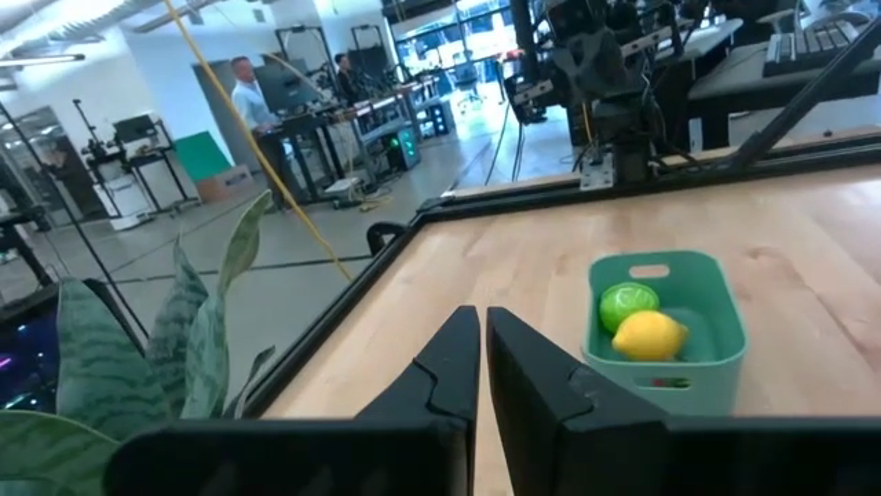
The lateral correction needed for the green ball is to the right.
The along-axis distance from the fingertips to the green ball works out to 9.5 inches.
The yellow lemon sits 10.5 inches from the gripper's fingertips.
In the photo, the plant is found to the left of the gripper.
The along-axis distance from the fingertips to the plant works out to 2.3 inches.
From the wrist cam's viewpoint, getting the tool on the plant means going down.
